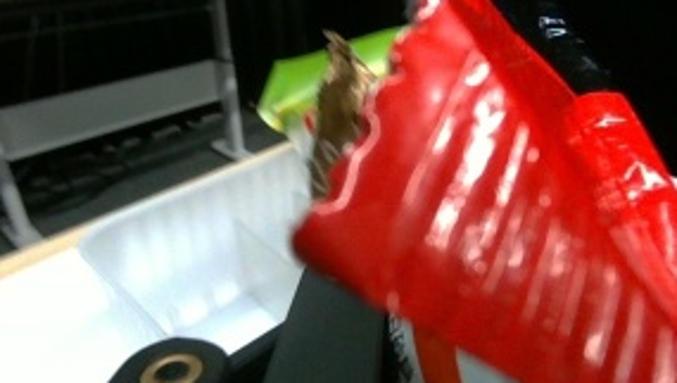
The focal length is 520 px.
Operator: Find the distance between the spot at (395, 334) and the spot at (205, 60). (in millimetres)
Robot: 2008 millimetres
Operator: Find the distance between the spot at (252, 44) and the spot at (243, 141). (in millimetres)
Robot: 400 millimetres
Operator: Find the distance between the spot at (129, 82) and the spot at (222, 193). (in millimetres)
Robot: 1549 millimetres
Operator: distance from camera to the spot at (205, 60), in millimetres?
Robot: 1948 millimetres
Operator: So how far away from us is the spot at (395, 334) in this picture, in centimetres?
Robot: 7.0 centimetres
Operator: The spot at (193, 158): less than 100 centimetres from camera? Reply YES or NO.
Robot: NO
